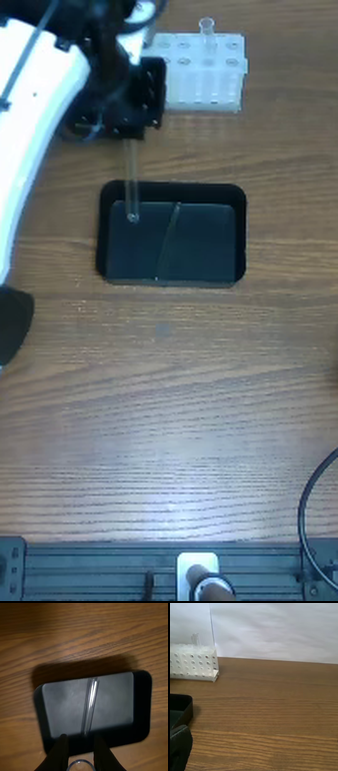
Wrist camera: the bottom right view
Which way to the rack seen at 184,661 from the tool tip, left or right?
Left.
Report the depth value at the rack seen at 184,661. (in mm) Roughly is fine. Don't use digits.
Four hundred forty millimetres.
